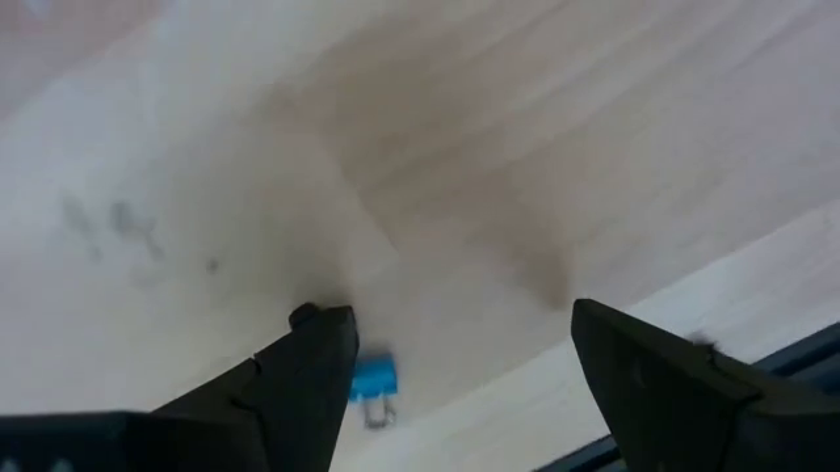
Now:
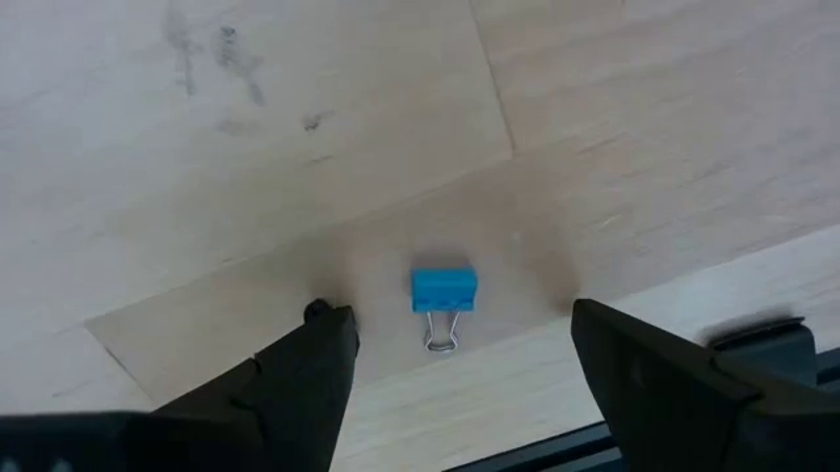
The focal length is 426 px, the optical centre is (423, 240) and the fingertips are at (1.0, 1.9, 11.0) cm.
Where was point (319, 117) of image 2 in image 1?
[217, 257]
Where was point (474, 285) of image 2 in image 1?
[394, 377]
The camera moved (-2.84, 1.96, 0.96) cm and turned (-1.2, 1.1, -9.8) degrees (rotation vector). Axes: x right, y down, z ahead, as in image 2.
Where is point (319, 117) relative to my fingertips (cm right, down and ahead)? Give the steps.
Same point in image 1: (217, 257)
Lens distortion: small
Corrected for the turn = (217, 257) rotated by (1.2, -1.1, 9.8) degrees = (208, 212)
Shift in x = 208 - 319 = -111 px
Pixels from centre = 208 - 423 = -215 px
Depth = (focal length * move right - pixels from centre * move ahead) / shift = (426 * (-2.84) - (-215) * 0.96) / (-111) = (-1209.84 - (-206.4)) / (-111) = -1003.44 / (-111) = 9.0 cm
Right of the camera = (x - centre x) * depth / focal length = (319 - 423) * 9.0 / 426 = -2.2 cm
Down from the camera = (y - centre y) * depth / focal length = (117 - 240) * 9.0 / 426 = -2.6 cm
Offset = (right, down, depth) - fingertips = (-2.2, -2.6, 9.0) - (1.0, 1.9, 11.0) = (-3.2, -4.5, -2.0) cm
If I closed now, would that point be between the fingertips? no
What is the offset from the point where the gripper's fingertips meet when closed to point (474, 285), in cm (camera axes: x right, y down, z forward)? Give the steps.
Same point in image 1: (394, 377)
Lens distortion: small
Corrected for the turn = (394, 377) rotated by (1.2, -1.1, 9.8) degrees = (364, 360)
Shift in x = 364 - 474 = -110 px
Pixels from centre = 364 - 423 = -59 px
Depth = (focal length * move right - pixels from centre * move ahead) / shift = (426 * (-2.84) - (-59) * 0.96) / (-110) = (-1209.84 - (-56.64)) / (-110) = -1153.2 / (-110) = 10.5 cm
Right of the camera = (x - centre x) * depth / focal length = (474 - 423) * 10.5 / 426 = 1.3 cm
Down from the camera = (y - centre y) * depth / focal length = (285 - 240) * 10.5 / 426 = 1.1 cm
Offset = (right, down, depth) - fingertips = (1.3, 1.1, 10.5) - (1.0, 1.9, 11.0) = (0.3, -0.8, -0.5) cm
If I closed now, would that point be between the fingertips? yes
